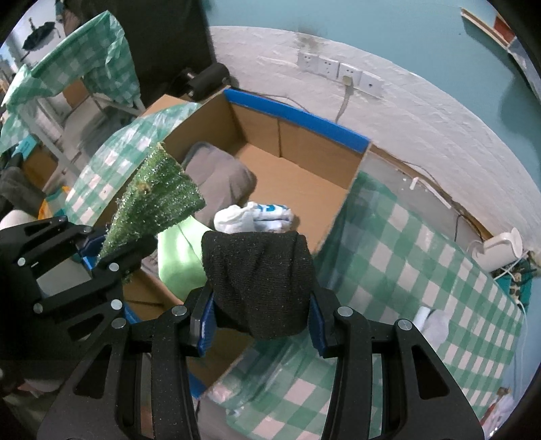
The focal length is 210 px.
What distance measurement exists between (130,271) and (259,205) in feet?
0.556

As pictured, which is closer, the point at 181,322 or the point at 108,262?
the point at 181,322

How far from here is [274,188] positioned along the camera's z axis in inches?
12.39

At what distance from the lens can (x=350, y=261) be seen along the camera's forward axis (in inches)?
9.70

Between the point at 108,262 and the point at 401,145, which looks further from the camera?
the point at 401,145

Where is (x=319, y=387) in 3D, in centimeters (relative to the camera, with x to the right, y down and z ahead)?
(7.2, 21.3, 19.3)

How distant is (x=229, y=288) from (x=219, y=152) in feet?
0.816

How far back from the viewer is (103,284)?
0.094 meters

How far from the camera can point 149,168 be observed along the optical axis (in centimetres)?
12.3

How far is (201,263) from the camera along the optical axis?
23.3 centimetres

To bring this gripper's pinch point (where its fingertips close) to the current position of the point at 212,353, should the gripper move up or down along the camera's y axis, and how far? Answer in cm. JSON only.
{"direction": "down", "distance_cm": 13.2}

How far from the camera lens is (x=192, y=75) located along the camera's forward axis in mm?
792

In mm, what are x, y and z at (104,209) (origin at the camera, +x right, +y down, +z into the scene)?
(-193, -12, 204)

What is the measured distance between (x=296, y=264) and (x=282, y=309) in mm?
22

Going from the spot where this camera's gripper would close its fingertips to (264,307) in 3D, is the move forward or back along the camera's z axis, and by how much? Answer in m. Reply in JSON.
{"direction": "back", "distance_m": 0.042}

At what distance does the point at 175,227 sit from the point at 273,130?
7.55 inches

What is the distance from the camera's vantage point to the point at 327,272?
0.801 ft

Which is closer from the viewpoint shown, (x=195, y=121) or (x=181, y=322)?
(x=181, y=322)

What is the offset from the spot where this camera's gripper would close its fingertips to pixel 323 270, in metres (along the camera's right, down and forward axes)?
(0.076, 0.027, 0.118)

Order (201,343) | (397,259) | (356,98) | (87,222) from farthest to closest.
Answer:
(356,98), (87,222), (397,259), (201,343)

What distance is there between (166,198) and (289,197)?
201 mm

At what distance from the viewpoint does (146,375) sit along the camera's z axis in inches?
4.04

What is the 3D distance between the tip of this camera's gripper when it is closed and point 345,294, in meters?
0.155

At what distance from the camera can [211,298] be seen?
0.293 feet

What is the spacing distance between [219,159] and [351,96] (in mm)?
652

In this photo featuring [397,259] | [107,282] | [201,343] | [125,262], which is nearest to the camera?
[201,343]

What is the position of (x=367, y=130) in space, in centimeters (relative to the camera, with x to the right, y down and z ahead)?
(42.9, -36.3, 71.9)
